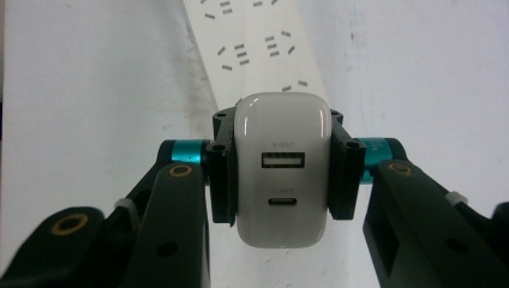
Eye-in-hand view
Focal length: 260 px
From this photo, how wide is the white charger at x=283, y=127?
=> 3.2 cm
